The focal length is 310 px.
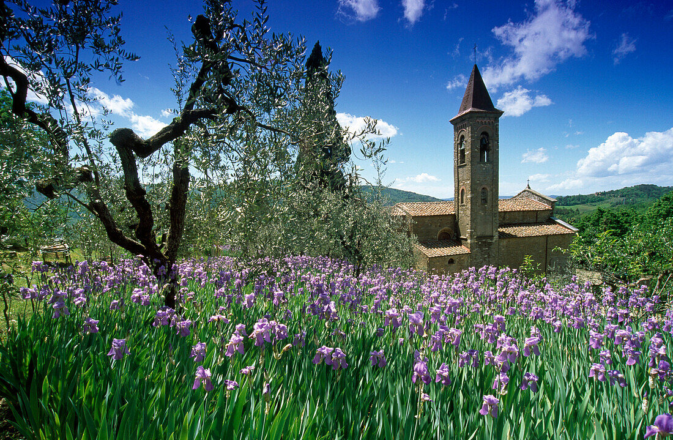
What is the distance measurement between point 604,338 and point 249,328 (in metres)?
4.51

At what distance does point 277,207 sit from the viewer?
446 centimetres

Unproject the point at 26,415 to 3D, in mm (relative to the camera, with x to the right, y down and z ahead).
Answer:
(-2677, 1691, 2707)

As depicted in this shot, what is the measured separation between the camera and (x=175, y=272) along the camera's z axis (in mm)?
4914

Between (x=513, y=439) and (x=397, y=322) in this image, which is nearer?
(x=513, y=439)

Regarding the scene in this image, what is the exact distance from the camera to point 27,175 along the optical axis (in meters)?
3.68

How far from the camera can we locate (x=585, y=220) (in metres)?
56.5

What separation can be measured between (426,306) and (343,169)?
2.62 meters

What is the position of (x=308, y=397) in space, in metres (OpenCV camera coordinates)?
(-0.22, 1.40, 2.46)

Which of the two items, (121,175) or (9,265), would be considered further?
(121,175)

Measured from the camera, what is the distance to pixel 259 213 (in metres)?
4.13

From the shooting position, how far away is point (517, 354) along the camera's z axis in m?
3.00

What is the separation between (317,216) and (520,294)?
5225mm

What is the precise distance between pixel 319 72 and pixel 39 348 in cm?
496

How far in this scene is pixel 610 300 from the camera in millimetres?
5684

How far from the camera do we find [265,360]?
305cm

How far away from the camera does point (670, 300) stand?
784 centimetres

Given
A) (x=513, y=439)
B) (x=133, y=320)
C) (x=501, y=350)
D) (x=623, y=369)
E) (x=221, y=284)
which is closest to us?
(x=513, y=439)

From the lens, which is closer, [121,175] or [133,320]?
[133,320]

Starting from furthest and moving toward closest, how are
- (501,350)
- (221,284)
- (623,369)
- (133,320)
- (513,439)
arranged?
(221,284), (133,320), (623,369), (501,350), (513,439)

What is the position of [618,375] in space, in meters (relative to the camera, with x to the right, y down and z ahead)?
(2.38, 1.31, 2.64)

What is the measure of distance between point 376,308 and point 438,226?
29.7 m

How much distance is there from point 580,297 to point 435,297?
8.52 feet
